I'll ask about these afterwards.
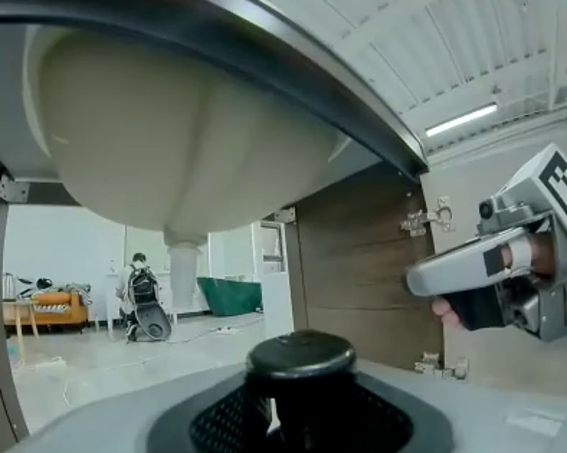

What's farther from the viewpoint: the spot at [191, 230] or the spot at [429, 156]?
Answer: The spot at [429, 156]
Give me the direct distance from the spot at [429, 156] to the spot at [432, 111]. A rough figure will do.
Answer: Approximately 1.2 m
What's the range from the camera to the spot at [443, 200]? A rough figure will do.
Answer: Approximately 0.3 m
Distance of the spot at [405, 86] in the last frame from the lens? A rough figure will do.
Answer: Approximately 2.6 m
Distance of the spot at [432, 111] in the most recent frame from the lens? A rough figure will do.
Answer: Approximately 2.9 m
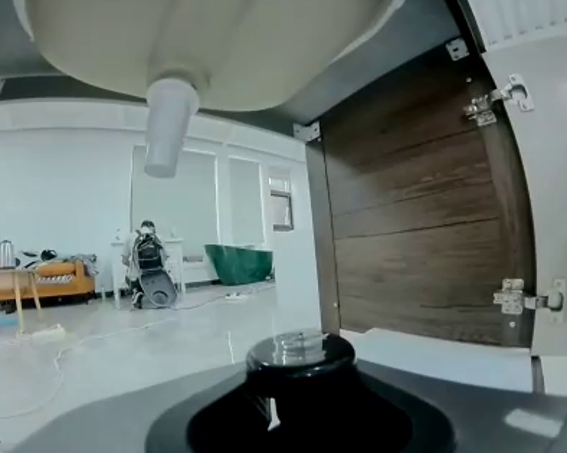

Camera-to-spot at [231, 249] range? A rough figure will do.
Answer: Approximately 3.4 m
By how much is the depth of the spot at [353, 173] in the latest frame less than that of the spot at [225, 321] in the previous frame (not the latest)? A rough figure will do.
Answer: 2.5 m
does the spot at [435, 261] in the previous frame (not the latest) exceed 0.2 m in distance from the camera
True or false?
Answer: False
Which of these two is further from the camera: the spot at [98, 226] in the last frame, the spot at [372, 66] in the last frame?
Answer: The spot at [98, 226] in the last frame
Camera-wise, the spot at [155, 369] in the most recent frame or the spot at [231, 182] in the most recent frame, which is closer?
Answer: The spot at [155, 369] in the most recent frame
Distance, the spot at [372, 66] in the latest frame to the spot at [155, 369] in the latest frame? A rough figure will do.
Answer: Approximately 1.2 m
